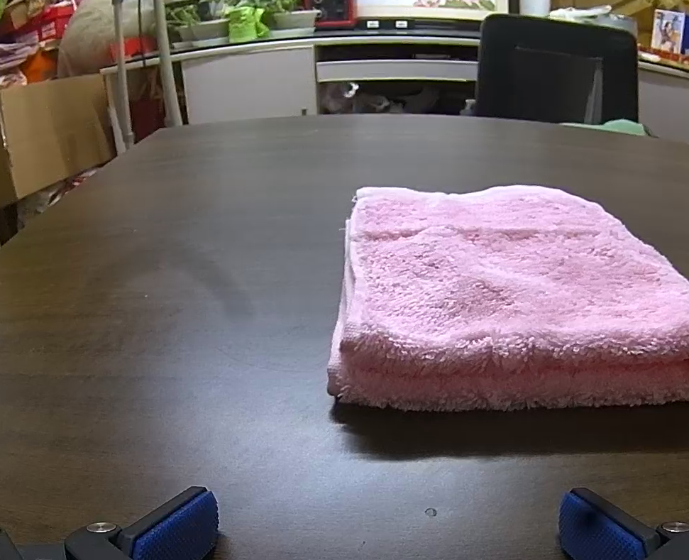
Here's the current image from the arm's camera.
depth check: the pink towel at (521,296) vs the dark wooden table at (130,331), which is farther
dark wooden table

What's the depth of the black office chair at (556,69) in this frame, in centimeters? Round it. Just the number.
125

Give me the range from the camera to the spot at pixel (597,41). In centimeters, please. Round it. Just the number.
119

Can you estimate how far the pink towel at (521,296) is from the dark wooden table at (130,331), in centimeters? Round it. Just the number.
17

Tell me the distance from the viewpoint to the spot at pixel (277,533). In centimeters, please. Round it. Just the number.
14

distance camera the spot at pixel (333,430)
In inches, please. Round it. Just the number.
7

